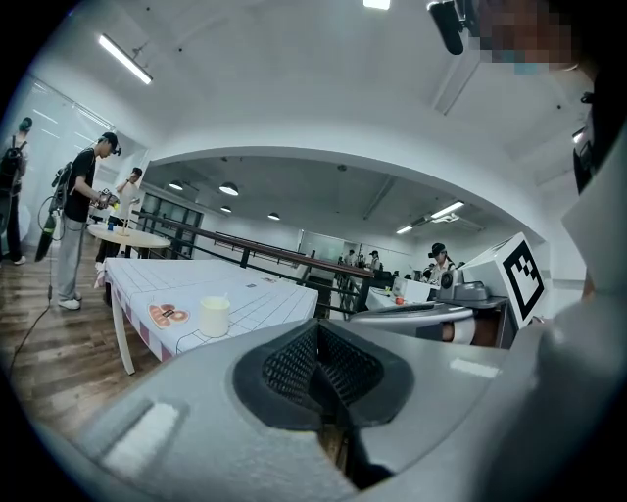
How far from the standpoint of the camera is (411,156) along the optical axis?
4.250 feet

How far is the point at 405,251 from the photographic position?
503.8cm

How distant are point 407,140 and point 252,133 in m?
1.910

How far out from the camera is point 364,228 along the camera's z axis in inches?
207.34

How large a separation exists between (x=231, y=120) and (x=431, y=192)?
4685 mm

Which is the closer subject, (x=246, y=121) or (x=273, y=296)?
(x=273, y=296)

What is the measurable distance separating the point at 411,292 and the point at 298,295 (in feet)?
4.444

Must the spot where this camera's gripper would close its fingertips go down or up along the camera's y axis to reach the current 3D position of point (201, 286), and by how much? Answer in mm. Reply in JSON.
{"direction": "down", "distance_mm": 134}

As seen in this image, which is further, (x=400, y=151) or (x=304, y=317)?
(x=400, y=151)

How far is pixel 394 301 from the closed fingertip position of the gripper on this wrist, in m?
1.647

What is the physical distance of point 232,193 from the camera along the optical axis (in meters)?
3.486

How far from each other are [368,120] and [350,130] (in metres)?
0.318

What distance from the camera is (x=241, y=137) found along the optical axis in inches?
62.53

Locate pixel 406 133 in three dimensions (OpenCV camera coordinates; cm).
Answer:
(106.4, -134.5, 133.0)

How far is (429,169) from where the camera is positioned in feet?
4.115

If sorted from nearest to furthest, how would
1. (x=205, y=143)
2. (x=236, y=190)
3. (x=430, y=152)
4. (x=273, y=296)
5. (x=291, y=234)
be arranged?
(x=273, y=296), (x=430, y=152), (x=205, y=143), (x=236, y=190), (x=291, y=234)

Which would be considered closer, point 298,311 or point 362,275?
point 298,311

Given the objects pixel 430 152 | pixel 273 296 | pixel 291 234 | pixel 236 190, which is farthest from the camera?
pixel 291 234

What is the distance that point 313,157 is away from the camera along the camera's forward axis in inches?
61.59

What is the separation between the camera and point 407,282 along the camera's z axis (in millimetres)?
1529

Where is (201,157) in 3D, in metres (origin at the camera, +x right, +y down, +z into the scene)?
(-1.891, -1.498, 1.866)

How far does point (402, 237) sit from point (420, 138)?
14.488 feet

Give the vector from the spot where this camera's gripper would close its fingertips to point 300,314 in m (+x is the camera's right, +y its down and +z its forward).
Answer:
(-0.080, 0.257, 0.546)

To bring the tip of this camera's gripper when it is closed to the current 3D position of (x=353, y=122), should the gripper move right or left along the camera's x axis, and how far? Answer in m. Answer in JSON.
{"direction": "right", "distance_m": 0.436}

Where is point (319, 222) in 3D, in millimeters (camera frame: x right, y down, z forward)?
(154, -954, 5425)

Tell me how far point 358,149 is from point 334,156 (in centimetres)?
26.3

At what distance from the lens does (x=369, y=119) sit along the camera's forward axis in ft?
4.593
